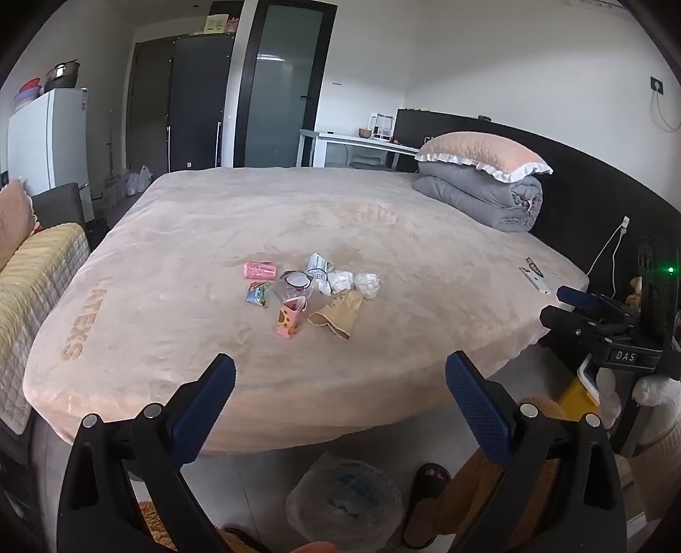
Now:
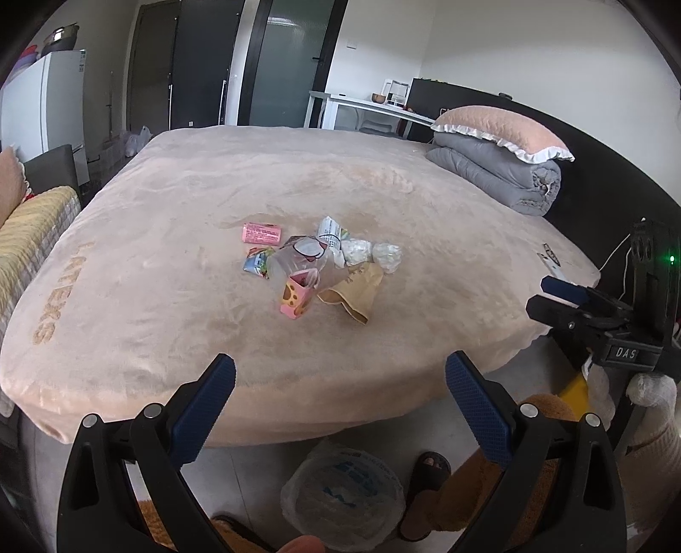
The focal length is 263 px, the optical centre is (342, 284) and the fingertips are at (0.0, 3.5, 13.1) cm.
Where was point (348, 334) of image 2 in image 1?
[334, 349]
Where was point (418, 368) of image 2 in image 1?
[395, 375]
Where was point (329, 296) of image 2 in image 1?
[317, 319]
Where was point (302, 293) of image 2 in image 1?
[293, 316]
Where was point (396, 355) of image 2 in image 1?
[376, 365]
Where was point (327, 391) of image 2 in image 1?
[318, 394]
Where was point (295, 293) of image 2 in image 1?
[288, 316]
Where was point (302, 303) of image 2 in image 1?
[294, 325]
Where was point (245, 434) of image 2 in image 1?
[247, 438]
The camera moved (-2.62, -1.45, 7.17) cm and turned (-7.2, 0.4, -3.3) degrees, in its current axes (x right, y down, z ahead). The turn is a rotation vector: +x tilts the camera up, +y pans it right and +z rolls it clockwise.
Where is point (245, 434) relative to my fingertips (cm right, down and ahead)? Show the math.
In image 1: (247, 438)
Lens distortion: noticeable, but triangulation still works here
With the camera's turn undone = (247, 438) rotated by (7.2, -0.4, 3.3) degrees = (243, 392)
Parallax in y = 392 - 434 = -42 px
Pixels from centre = 392 - 284 = 108 px
Depth = (focal length * move down - pixels from centre * move ahead) / parallax = (263 * (-1.45) - 108 * 7.17) / (-42) = (-381.35 - 774.36) / (-42) = -1155.71 / (-42) = 27.5 cm
Right of the camera: about -12.1 cm
Down from the camera: about 18.8 cm
From the fingertips = (right, down, depth) - fingertips = (-12.1, 18.8, 27.5) - (0.0, 3.5, 13.1) = (-12.1, 15.3, 14.4) cm
Would closing now pinch that exact spot? no
